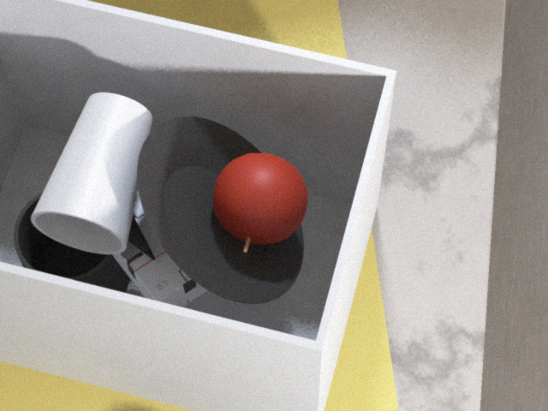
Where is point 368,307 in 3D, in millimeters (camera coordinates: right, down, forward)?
(73, 79, 1114)

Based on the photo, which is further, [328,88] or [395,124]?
[395,124]

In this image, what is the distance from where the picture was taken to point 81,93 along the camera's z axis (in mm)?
1094

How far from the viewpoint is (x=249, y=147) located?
103.0 cm

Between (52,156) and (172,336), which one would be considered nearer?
(172,336)

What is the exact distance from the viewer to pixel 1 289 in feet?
3.052

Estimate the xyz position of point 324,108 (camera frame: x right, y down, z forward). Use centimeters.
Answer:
(3.5, -6.8, 101.1)

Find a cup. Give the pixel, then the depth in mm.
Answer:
[96,177], 950 mm

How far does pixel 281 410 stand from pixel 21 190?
0.966 ft

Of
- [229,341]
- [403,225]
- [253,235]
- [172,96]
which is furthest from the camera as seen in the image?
[403,225]

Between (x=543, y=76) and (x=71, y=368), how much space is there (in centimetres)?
136.1

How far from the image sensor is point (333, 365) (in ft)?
3.473

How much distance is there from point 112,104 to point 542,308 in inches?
49.24

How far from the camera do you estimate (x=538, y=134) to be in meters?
2.215

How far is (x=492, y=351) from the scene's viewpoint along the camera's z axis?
207.4 centimetres

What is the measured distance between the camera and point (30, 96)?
112.2cm

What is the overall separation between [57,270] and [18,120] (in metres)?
0.129

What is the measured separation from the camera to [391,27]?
3.988ft
